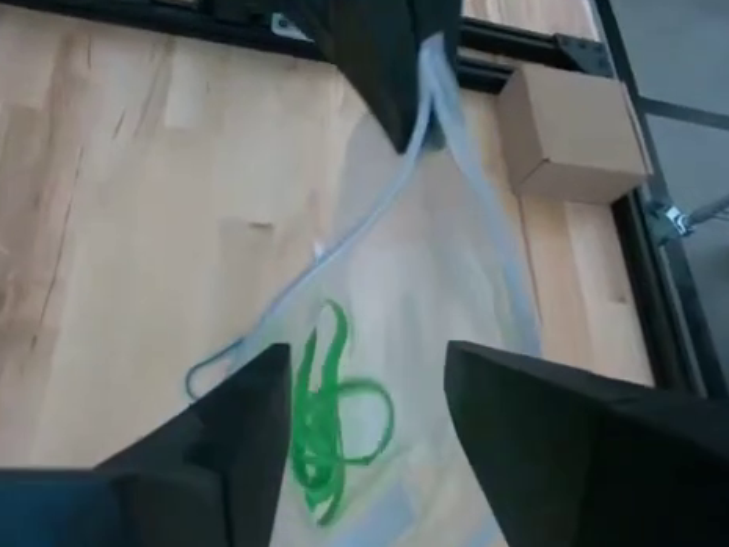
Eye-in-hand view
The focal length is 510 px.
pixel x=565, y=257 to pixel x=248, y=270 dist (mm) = 274
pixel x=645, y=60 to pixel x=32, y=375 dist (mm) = 2226
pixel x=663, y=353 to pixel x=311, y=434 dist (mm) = 300
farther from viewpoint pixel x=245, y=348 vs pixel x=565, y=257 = pixel x=565, y=257
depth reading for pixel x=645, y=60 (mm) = 1945
